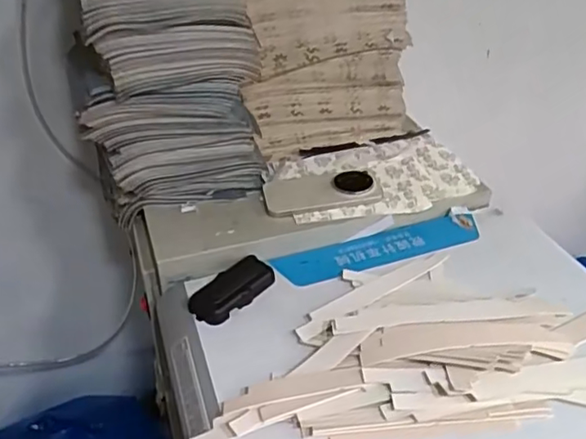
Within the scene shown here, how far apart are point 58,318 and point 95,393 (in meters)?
0.192

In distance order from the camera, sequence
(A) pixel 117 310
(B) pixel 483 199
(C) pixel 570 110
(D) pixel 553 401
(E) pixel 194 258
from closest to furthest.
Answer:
(D) pixel 553 401, (E) pixel 194 258, (B) pixel 483 199, (A) pixel 117 310, (C) pixel 570 110

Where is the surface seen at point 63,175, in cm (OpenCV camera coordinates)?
(-39.1, -7.6, 102.2)

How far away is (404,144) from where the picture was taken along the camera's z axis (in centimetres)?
93.6

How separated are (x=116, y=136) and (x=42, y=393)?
71.3 cm

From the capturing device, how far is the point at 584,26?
119.6 centimetres

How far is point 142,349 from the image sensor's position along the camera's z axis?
50.13 inches

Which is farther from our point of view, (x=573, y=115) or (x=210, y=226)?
(x=573, y=115)

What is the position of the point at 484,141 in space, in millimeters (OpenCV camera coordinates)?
(413, -168, 1256)

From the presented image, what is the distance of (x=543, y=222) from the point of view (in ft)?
5.072

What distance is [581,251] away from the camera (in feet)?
5.395

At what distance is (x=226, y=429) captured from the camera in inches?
22.39

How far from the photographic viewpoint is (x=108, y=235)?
1.109 meters

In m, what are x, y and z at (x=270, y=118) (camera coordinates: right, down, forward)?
(-0.033, -0.151, 0.877)

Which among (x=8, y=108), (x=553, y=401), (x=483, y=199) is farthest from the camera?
(x=8, y=108)

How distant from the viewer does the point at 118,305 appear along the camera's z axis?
1195 millimetres

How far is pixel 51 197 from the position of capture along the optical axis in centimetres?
105.8

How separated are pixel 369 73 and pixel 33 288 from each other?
757 mm

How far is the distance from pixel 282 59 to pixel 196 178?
0.659ft

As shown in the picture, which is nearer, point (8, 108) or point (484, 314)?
point (484, 314)

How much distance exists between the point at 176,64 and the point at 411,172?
37.3 centimetres

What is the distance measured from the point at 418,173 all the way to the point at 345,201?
0.143m

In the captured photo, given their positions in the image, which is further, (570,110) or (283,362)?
(570,110)
